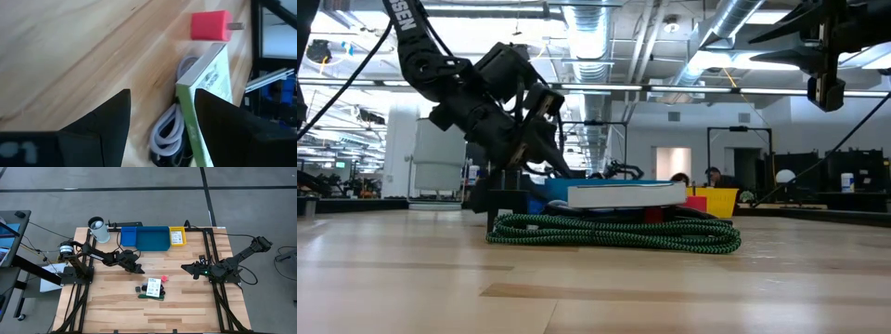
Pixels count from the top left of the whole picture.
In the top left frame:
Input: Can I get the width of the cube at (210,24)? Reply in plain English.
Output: From the image, the width of the cube at (210,24) is estimated at 3.3 centimetres.
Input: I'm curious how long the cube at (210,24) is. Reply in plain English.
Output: The longest visible dimension of the cube at (210,24) is 5.6 centimetres.
